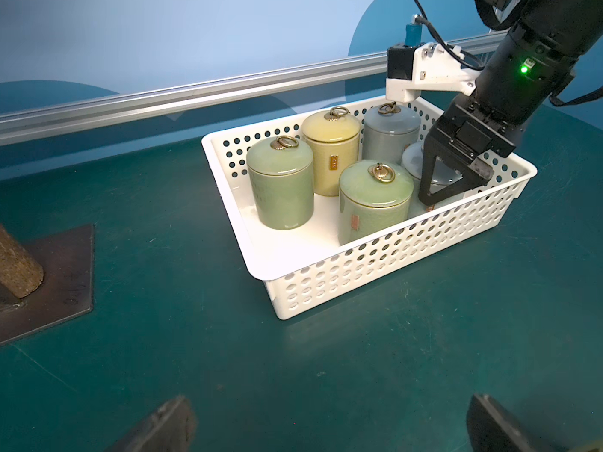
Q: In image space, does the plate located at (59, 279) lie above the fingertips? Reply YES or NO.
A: YES
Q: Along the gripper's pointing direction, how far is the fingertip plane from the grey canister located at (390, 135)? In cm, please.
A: 33 centimeters
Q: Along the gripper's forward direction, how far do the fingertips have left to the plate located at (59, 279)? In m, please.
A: 0.20 meters
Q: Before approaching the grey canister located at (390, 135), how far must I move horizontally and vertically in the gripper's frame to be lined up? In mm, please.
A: right: 79 millimeters / up: 30 millimeters
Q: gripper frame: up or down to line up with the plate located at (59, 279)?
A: down
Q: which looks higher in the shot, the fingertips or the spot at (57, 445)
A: the fingertips
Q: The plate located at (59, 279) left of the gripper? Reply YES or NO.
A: YES
